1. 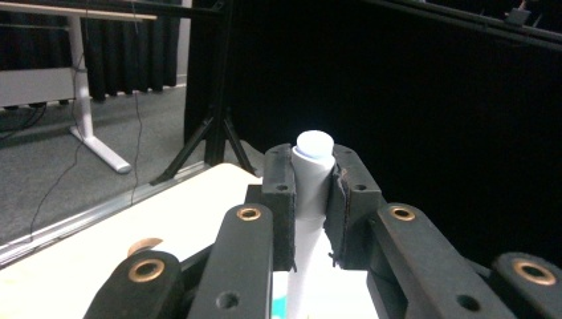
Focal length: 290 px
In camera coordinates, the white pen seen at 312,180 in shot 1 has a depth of 0.095 metres.
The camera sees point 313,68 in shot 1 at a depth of 1.110 metres.
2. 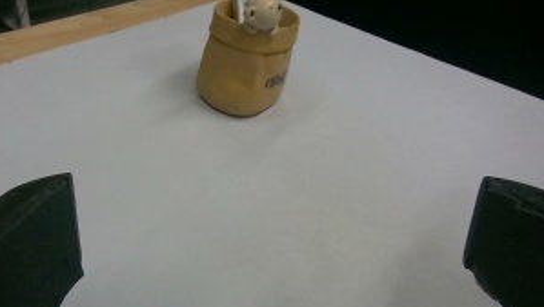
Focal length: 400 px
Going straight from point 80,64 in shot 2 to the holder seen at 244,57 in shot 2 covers 0.166 metres.
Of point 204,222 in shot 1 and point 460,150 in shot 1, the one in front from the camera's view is point 204,222 in shot 1.
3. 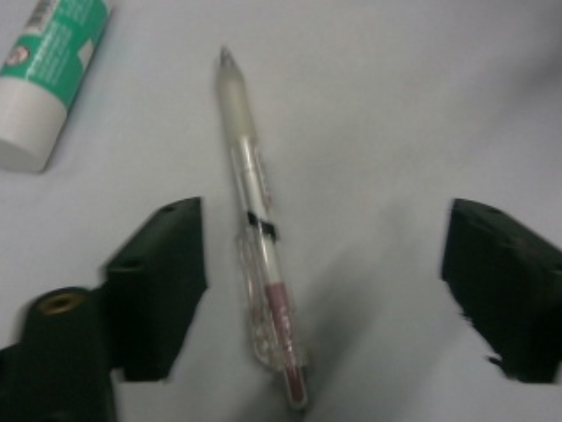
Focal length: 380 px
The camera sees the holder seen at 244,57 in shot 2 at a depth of 0.311 metres.
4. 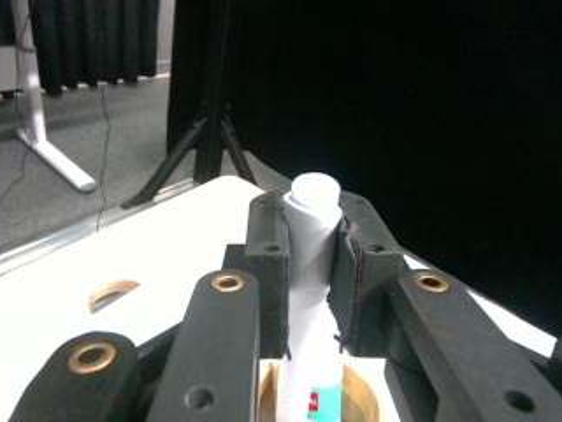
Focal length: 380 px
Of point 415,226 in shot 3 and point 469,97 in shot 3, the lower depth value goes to point 415,226 in shot 3.
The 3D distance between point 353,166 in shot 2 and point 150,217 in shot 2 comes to 0.167 metres.
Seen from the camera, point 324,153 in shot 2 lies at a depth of 0.328 metres.
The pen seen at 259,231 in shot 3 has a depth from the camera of 0.139 metres.
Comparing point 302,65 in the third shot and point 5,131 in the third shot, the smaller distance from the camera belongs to point 5,131 in the third shot.
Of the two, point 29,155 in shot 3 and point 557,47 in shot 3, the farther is point 557,47 in shot 3.
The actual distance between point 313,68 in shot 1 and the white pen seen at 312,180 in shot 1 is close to 1.083 metres.
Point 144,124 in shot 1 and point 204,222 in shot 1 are 1.625 metres apart.
